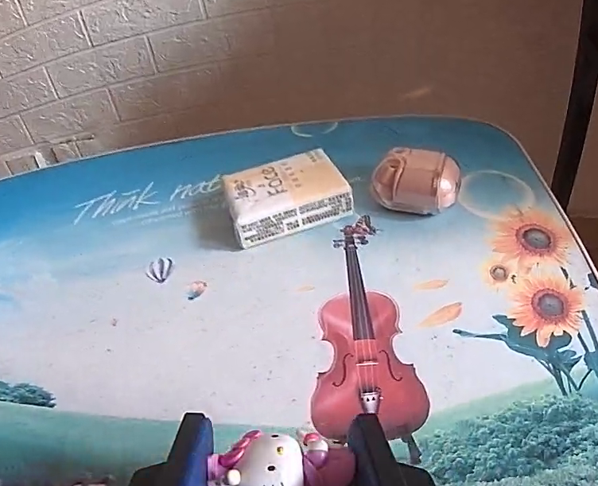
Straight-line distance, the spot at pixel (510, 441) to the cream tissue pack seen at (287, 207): 15.4 cm.
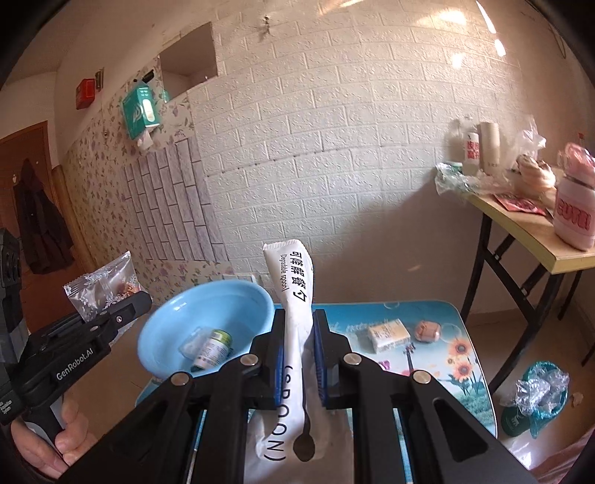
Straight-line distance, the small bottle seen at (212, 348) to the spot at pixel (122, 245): 140.6 cm.
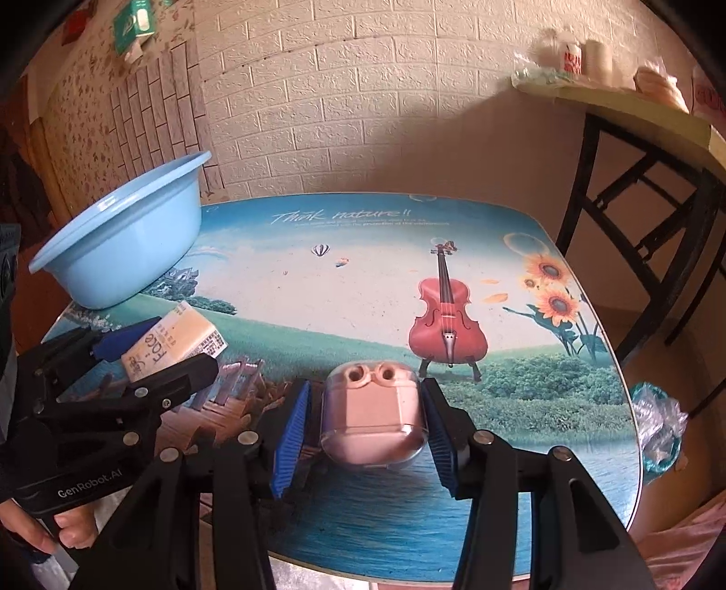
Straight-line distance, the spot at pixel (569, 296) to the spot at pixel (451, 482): 18.5 cm.
